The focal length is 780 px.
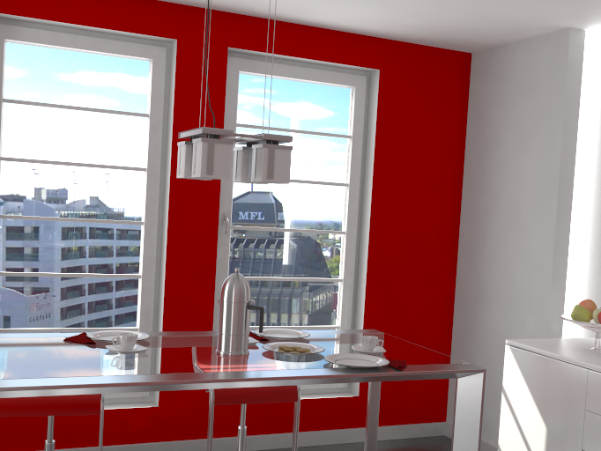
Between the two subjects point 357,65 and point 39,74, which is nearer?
point 39,74

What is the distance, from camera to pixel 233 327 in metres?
2.58

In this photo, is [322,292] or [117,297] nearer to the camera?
[117,297]

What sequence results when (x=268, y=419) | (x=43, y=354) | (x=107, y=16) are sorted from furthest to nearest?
(x=268, y=419)
(x=107, y=16)
(x=43, y=354)

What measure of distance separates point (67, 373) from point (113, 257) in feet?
7.78

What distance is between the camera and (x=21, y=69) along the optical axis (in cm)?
429

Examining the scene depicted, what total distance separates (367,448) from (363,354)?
2.50 feet

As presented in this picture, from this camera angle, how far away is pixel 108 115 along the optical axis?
447 centimetres

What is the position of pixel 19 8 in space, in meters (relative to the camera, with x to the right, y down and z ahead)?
(-1.45, -1.13, 4.15)

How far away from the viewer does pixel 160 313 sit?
4.56m

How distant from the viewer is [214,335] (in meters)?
2.95

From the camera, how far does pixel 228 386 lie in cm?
230

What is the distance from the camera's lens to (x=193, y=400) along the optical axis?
181 inches

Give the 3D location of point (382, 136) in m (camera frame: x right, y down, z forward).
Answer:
(0.53, -0.57, 5.01)

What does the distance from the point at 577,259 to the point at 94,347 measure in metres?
3.00

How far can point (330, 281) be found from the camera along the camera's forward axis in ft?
16.5

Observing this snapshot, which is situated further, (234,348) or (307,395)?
(307,395)

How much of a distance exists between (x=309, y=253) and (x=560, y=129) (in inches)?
66.8

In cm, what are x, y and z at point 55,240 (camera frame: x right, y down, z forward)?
(-136, 8, 439)

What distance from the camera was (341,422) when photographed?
196 inches

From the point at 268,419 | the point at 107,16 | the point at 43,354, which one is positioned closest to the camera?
the point at 43,354

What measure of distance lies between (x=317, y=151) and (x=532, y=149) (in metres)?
1.32

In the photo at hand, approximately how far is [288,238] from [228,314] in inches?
92.9
